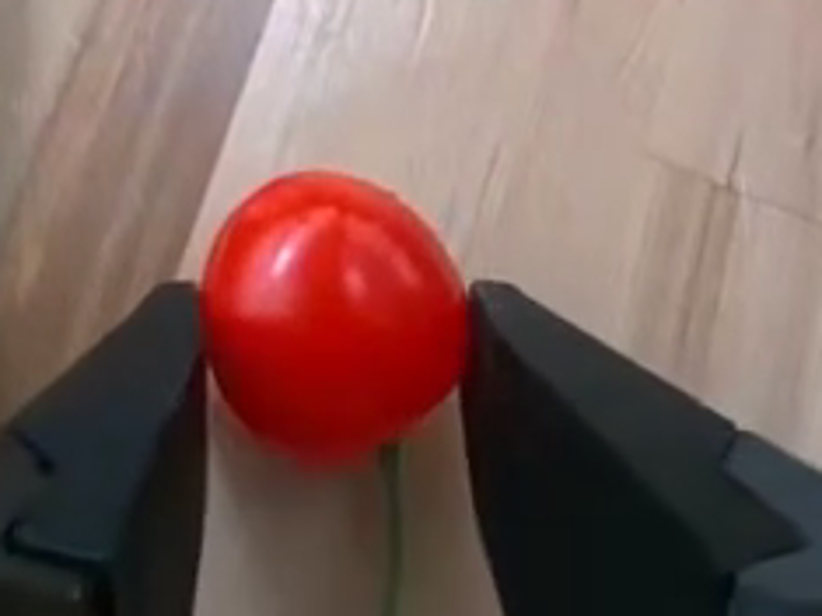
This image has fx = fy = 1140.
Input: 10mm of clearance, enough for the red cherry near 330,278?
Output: no
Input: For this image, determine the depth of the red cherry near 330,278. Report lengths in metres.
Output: About 0.096m from the camera.
